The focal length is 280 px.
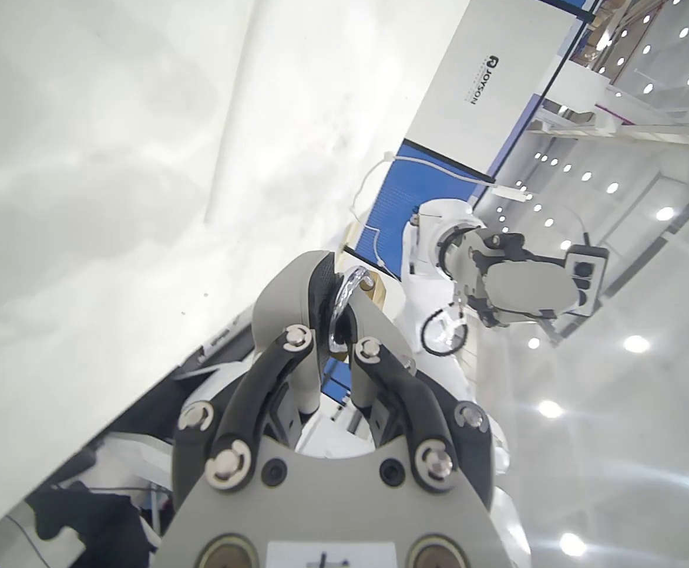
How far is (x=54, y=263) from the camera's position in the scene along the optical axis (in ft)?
0.408

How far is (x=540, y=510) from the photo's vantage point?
5.894 m

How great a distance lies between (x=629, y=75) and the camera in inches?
234.86

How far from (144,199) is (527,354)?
9.418 metres

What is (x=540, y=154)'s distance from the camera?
27.989 feet

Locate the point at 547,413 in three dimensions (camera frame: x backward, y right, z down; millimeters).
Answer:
(-6627, 4879, 3122)

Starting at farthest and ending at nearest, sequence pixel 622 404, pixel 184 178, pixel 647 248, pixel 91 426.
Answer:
pixel 647 248 > pixel 622 404 > pixel 91 426 > pixel 184 178

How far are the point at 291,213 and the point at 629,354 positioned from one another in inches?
307.14

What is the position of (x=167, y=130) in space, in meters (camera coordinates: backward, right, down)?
(-0.139, -0.093, -0.080)

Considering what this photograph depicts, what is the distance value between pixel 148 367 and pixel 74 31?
9.93 inches

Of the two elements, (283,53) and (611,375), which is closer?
(283,53)

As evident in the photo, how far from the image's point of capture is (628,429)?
485.9cm

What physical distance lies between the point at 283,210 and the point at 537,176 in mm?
11079

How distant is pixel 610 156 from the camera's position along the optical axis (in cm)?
708.3

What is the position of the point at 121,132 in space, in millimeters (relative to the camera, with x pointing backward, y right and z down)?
(-120, -102, -69)

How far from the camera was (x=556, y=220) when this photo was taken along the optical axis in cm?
764.7

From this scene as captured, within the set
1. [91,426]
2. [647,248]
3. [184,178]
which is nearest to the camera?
[184,178]

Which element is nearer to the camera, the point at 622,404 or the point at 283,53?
the point at 283,53

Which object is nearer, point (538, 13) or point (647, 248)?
point (538, 13)

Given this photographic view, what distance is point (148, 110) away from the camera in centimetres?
12.5

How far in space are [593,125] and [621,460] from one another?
322.08 inches

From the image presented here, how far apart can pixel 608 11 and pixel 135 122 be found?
11.292m

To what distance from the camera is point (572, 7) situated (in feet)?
6.078
